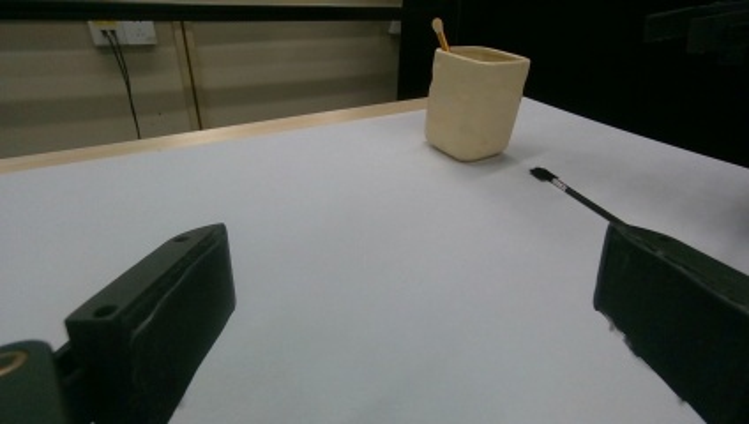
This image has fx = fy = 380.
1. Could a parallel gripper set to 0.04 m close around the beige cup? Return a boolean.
false
